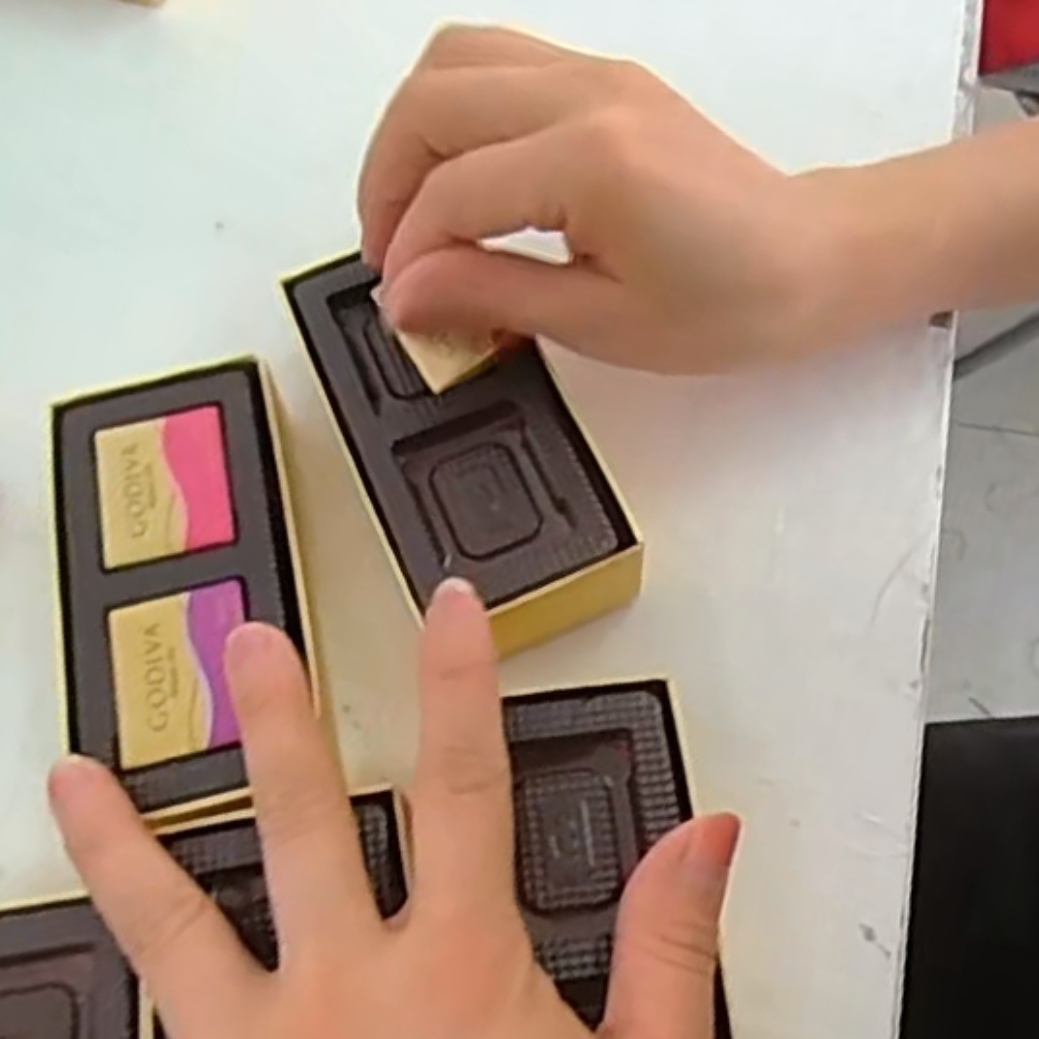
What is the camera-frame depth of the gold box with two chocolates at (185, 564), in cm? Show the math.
Edge pixels: (140, 381), (208, 815)
Actual size across the view ≈ 11.0 cm
Apparent size = √((208 − 140)² + (815 − 381)²) = 439 px
Focal length ≈ 1180 px
Distance from the camera = focal length × actual size / apparent size = 1180 × 11.0 / 439 = 29.6 cm
